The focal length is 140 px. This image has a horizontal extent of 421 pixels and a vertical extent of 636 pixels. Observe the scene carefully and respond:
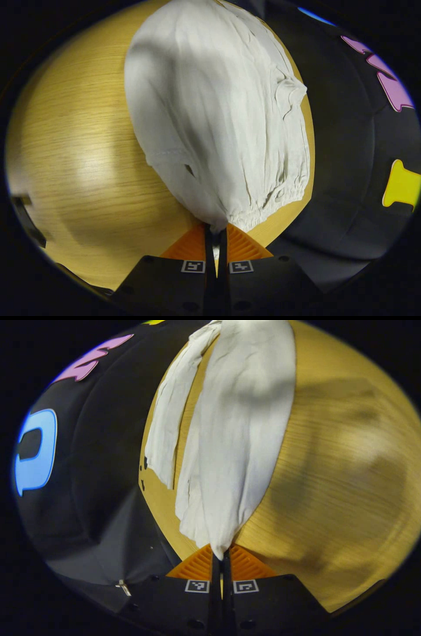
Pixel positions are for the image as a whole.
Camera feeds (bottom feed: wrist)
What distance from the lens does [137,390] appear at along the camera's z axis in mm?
384

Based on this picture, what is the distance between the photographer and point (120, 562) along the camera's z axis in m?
0.40

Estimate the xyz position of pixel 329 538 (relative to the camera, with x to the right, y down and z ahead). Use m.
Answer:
(0.073, 0.043, 0.056)

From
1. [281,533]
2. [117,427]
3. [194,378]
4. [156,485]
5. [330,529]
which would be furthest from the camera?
[117,427]

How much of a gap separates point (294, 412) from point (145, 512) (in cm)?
65.6

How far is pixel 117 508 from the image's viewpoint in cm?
50.6

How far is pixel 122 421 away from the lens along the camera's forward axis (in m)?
0.41

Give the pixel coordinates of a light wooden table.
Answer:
(346,474)

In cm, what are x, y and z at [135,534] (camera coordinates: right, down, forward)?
(-33.4, 27.7, 50.7)

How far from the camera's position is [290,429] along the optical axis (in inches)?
3.08

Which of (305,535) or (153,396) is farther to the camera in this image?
(153,396)

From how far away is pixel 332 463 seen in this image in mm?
58

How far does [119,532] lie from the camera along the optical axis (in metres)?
0.47

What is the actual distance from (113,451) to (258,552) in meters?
0.56

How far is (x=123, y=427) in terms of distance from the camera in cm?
43.1

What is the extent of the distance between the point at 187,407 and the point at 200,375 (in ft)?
0.24

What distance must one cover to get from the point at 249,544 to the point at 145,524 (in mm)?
576

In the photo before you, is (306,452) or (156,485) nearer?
(306,452)
